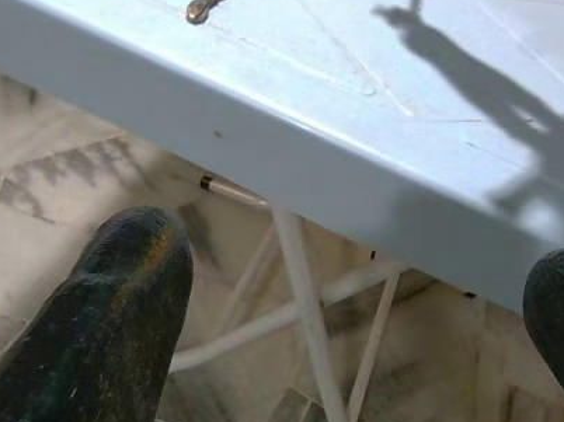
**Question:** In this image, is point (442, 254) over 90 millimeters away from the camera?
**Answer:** Yep

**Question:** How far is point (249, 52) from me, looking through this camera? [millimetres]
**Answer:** Around 220 millimeters

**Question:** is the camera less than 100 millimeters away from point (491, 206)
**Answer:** Nope

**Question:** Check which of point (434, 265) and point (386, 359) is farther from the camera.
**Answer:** Point (386, 359)

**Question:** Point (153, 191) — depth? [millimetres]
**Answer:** Around 1064 millimeters

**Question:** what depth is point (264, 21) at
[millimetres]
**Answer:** Around 237 millimeters

